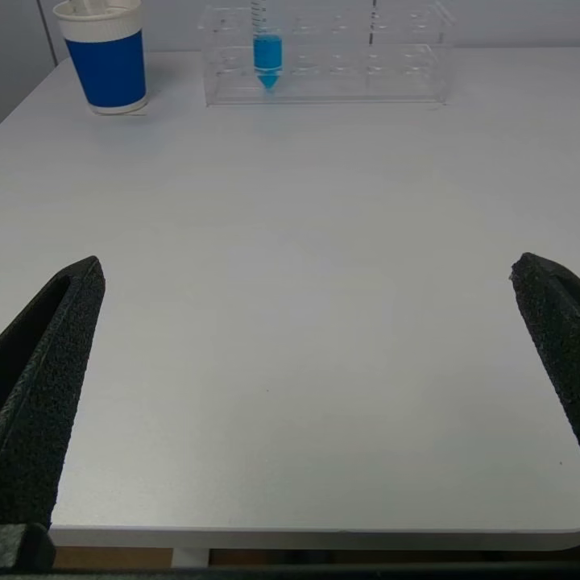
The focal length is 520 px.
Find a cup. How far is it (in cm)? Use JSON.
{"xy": [101, 31], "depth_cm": 44.8}
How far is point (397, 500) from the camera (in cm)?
21.5
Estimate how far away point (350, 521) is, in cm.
20.8
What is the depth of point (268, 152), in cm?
44.1
